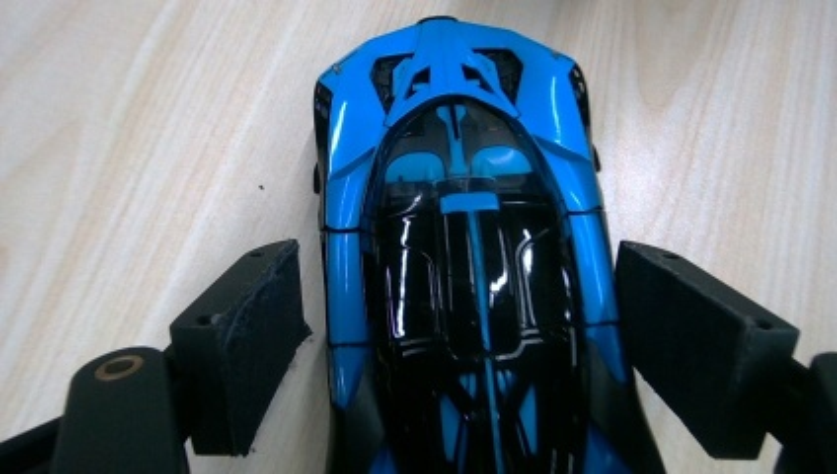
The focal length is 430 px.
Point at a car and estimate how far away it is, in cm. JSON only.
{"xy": [480, 376], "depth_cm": 7.2}
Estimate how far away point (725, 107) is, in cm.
12.7
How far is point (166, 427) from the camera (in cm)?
4.9
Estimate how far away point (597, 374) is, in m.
0.076
